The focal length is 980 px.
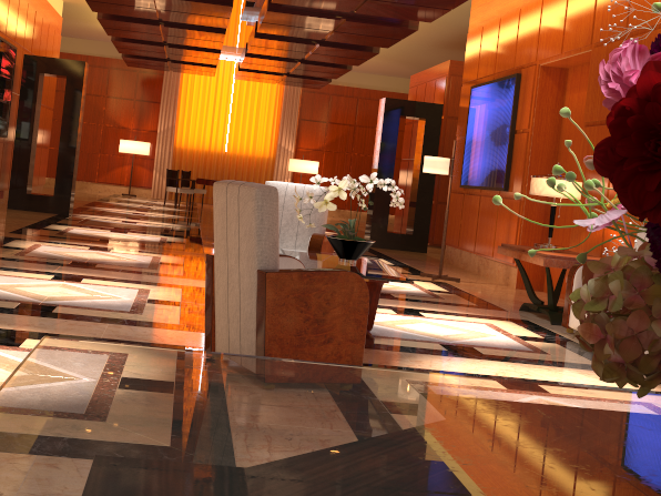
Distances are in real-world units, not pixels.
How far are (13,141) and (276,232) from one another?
12.9 meters

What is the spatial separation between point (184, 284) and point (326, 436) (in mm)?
7425

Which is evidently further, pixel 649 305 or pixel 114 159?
pixel 114 159

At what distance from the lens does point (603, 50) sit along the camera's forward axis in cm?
969

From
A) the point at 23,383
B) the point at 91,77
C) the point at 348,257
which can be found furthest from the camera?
the point at 91,77

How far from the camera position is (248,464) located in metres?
0.92

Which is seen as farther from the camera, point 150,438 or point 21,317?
point 21,317

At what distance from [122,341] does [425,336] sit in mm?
2399

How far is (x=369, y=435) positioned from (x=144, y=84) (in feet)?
87.9

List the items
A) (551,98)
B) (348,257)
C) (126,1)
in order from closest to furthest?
(348,257)
(551,98)
(126,1)

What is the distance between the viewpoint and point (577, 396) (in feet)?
4.75

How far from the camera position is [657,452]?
3.84ft

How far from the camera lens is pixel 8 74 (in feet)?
48.8

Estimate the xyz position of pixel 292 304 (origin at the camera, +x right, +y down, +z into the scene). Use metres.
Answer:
(-0.18, 0.26, 4.55)

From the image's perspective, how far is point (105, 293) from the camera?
7.26 metres

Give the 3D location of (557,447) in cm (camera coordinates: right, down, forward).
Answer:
(25, 22, 113)

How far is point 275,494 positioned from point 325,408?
336 millimetres

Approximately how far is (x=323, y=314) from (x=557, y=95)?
7775 mm

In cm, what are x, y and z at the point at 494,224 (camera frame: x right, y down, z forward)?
(207, -30, 1260)

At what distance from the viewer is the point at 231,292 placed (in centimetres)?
484

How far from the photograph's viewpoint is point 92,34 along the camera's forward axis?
83.6 feet

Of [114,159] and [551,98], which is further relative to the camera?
[114,159]

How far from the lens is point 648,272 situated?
78cm
